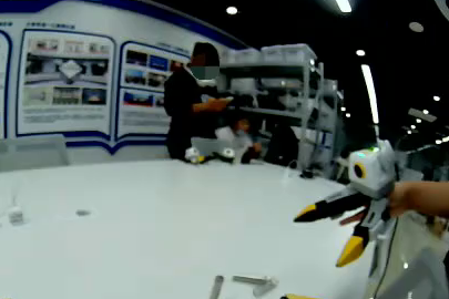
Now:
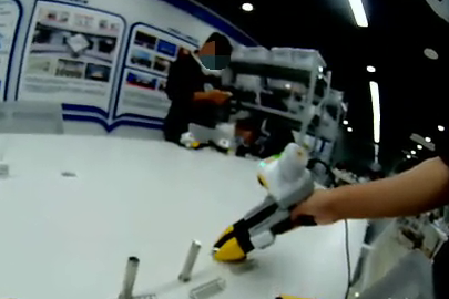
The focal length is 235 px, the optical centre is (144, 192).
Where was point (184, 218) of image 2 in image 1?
[202, 246]
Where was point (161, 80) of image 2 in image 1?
[157, 96]
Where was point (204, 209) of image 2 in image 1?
[220, 232]
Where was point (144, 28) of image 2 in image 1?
[134, 46]
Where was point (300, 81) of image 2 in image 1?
[294, 77]
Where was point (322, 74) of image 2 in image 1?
[314, 67]
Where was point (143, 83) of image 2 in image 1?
[140, 101]
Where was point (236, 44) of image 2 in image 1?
[226, 50]
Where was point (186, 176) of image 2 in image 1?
[197, 197]
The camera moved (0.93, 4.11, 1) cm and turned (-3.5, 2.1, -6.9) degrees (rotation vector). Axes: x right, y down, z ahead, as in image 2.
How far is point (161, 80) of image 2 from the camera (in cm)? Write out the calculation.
Same point in image 1: (157, 96)
Lens distortion: too large to triangulate
Depth ~ 243.4 cm
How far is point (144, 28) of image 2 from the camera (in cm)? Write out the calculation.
Same point in image 1: (134, 46)
Lens distortion: too large to triangulate
Depth ~ 205.9 cm
